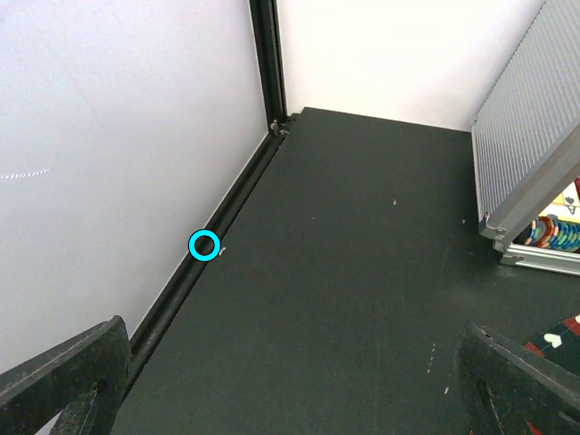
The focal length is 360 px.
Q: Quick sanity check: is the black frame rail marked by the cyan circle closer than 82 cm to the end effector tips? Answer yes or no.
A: yes
